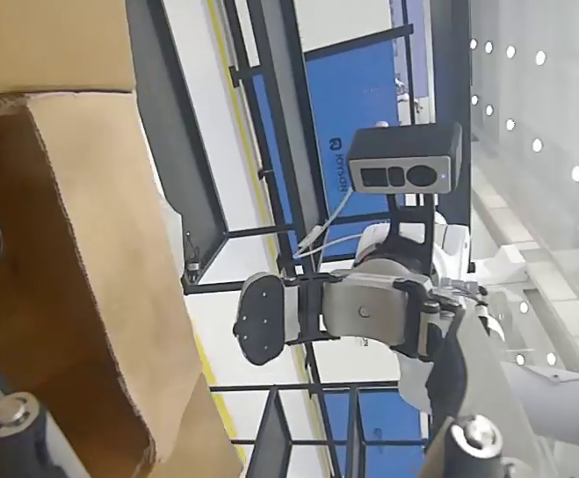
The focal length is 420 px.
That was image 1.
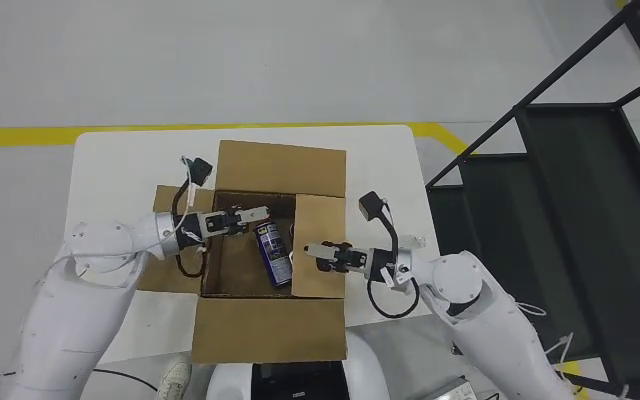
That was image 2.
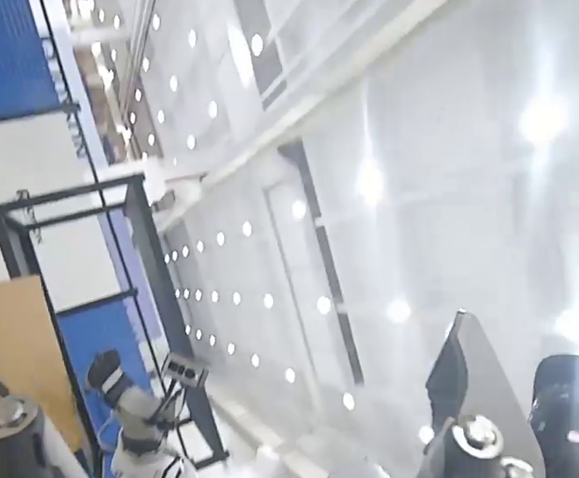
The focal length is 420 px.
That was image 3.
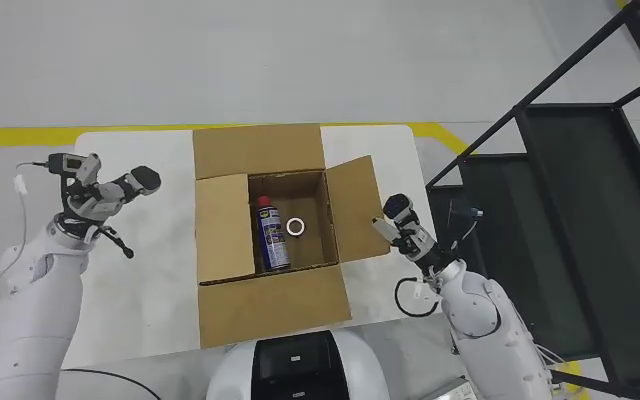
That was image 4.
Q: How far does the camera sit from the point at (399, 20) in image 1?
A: 2.69 m, roughly.
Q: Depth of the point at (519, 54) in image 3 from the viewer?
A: The depth is 4.40 m.
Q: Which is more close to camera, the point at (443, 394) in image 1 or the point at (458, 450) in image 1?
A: The point at (458, 450) in image 1 is nearer the lens.
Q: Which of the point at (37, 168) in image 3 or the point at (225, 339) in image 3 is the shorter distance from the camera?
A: The nearer one is the point at (37, 168) in image 3.
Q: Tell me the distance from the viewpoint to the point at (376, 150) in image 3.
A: 5.60 m, roughly.
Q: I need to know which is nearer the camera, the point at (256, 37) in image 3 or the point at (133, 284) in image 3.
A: Should be the point at (133, 284) in image 3.
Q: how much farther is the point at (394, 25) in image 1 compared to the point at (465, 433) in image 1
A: 2.63 m more distance.
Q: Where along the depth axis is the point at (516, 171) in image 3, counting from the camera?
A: 4.57 m, roughly.
